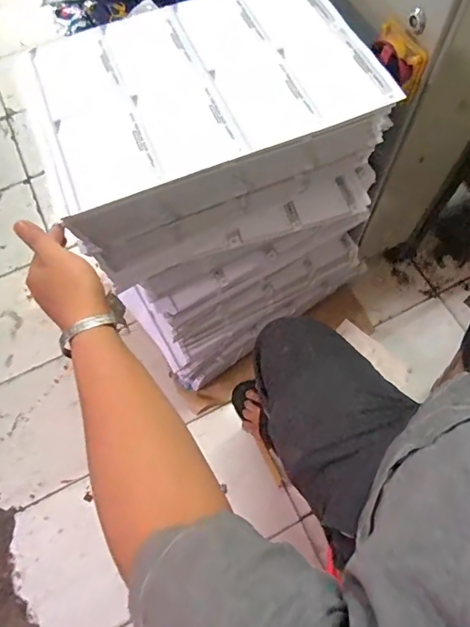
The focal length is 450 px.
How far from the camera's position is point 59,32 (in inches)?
57.12

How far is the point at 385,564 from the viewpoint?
0.188 m

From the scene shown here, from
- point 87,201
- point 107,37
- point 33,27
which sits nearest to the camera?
point 87,201

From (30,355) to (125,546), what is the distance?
89.4cm

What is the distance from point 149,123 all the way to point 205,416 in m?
0.722

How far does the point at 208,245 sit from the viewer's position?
27.93 inches

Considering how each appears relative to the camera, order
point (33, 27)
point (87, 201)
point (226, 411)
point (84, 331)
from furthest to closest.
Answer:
point (33, 27)
point (226, 411)
point (87, 201)
point (84, 331)

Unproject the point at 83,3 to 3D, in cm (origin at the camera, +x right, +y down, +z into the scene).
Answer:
(-53.5, -109.7, 148.8)

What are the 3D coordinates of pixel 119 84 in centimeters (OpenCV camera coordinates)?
(-15.2, -30.6, 56.9)

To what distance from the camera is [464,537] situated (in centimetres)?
17.8

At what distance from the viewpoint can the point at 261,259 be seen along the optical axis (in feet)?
2.756

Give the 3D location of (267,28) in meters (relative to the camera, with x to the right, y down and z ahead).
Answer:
(0.047, -0.408, 0.594)

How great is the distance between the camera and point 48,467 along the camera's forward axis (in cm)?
106.0

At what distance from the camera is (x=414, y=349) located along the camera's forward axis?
1.115 meters

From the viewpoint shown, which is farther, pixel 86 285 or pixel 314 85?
pixel 314 85

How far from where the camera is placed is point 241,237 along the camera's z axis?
719 mm

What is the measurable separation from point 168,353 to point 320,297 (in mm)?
383

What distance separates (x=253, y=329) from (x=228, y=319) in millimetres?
119

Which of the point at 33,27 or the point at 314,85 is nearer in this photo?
the point at 314,85

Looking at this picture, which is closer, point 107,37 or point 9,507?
point 107,37

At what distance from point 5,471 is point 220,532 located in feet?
3.022

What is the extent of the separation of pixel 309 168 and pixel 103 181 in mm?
283

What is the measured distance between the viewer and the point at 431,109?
87.6 cm
